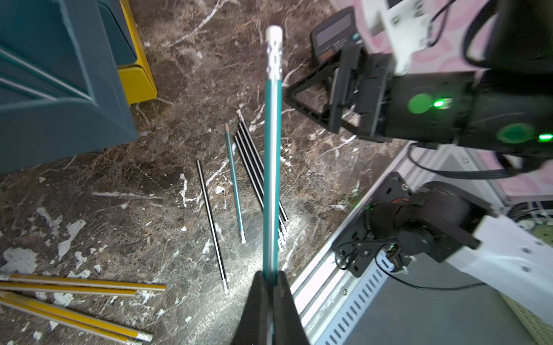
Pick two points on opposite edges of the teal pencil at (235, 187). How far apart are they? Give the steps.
Actual size ≈ 18.0 cm
Edges: (226, 122), (243, 243)
Size in the image = √((243 − 226)² + (243 − 122)²) = 122 px
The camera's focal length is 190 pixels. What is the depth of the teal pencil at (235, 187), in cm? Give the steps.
Distance = focal length × actual size / size in the image = 190 × 18.0 / 122 = 28.0 cm
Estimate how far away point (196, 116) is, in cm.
30.6
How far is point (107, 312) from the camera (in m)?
0.248
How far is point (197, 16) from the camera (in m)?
0.325
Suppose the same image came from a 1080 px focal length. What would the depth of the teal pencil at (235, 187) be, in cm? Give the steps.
Distance = focal length × actual size / size in the image = 1080 × 18.0 / 122 = 159.3 cm
